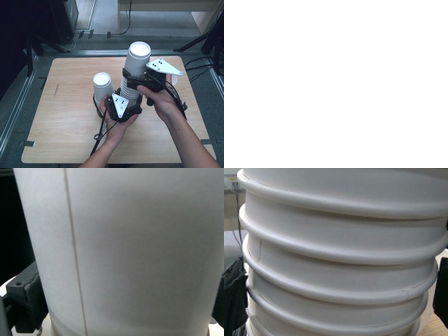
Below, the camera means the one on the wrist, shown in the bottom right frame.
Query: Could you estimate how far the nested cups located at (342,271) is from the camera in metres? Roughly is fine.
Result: 0.06 meters.
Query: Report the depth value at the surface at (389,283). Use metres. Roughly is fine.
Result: Estimated at 0.07 meters.
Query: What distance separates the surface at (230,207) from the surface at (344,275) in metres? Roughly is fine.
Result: I'd say 1.56 meters.
